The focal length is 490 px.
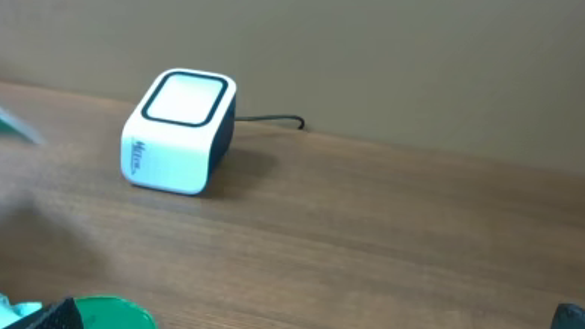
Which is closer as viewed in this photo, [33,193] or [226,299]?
[226,299]

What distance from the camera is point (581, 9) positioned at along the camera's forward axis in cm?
50.9

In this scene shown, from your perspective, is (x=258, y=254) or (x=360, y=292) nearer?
(x=360, y=292)

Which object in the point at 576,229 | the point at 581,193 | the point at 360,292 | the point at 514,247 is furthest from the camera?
the point at 581,193

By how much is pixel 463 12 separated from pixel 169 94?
339mm

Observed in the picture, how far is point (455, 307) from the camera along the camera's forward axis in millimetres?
369

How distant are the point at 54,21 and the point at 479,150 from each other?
58.5 centimetres

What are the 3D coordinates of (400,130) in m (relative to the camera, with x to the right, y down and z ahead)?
(0.140, -0.043, 0.617)

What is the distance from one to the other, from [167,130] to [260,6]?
0.214 metres

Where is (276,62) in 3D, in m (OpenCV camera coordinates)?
(-0.019, -0.130, 0.612)

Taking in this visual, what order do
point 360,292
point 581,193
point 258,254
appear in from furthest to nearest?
point 581,193, point 258,254, point 360,292

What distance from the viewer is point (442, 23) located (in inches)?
21.53

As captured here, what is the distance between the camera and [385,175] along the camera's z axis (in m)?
0.548

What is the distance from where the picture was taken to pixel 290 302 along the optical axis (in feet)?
1.184

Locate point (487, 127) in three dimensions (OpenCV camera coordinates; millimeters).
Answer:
(243, -46, 590)

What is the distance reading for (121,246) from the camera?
0.405 m

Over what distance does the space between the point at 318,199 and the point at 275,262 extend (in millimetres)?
109

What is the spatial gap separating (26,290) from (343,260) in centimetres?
23.9

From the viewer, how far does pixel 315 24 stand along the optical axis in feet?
1.902

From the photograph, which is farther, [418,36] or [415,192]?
[418,36]

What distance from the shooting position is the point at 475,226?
1.540 ft

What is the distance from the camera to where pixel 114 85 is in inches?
26.72

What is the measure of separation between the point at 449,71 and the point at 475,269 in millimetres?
259
